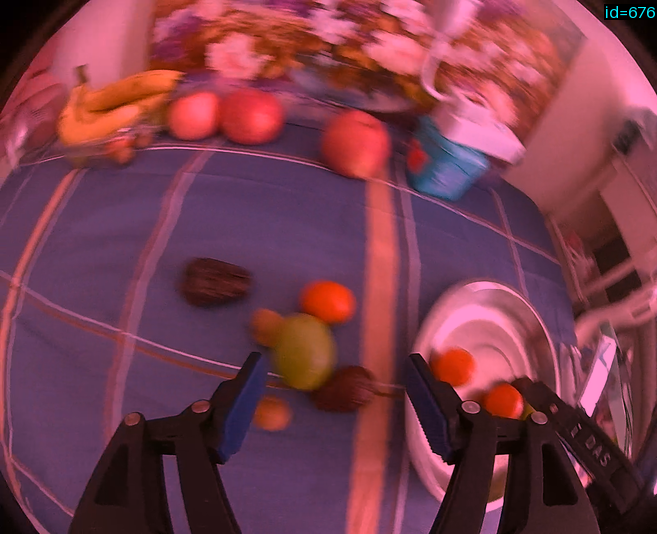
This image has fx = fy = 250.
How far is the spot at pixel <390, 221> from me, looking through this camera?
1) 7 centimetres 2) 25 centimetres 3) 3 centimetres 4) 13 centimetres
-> 2)
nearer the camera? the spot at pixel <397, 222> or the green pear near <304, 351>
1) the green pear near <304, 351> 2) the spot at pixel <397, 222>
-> 1)
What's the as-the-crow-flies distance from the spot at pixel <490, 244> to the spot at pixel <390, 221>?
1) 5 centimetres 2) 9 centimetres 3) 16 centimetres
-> 3)
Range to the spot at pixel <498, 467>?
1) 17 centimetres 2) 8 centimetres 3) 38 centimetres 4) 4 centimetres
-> 1)
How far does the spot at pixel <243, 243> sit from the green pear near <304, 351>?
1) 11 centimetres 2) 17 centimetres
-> 1)
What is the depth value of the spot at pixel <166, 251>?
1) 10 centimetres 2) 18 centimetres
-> 2)
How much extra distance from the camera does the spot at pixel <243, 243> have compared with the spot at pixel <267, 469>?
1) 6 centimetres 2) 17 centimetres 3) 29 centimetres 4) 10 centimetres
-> 1)
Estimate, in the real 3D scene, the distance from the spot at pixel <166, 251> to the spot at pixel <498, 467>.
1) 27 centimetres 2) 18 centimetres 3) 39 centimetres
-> 3)
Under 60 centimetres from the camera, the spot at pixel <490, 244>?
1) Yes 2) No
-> 1)
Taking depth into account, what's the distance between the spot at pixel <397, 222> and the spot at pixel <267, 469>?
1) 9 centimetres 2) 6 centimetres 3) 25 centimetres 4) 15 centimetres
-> 3)
